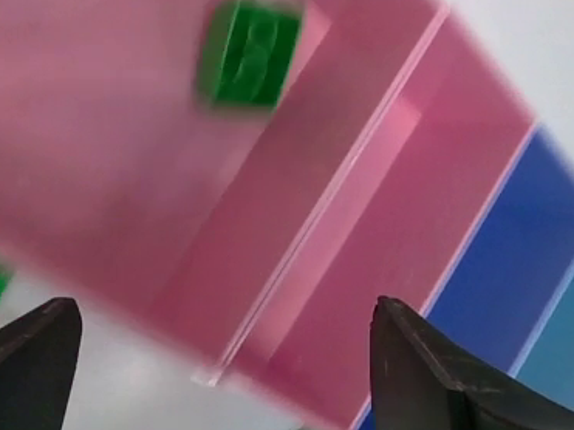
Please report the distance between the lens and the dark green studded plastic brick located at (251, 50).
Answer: The camera is separated from the dark green studded plastic brick located at (251, 50) by 24.3 cm.
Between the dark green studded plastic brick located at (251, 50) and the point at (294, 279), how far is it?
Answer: The straight-line distance between the point at (294, 279) and the dark green studded plastic brick located at (251, 50) is 11.9 cm.
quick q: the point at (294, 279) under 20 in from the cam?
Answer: yes
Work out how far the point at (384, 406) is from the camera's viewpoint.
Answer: The point at (384, 406) sits 12.8 cm from the camera.
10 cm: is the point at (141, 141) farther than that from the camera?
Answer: yes
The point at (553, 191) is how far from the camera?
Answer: The distance between the lens and the point at (553, 191) is 32.9 cm.
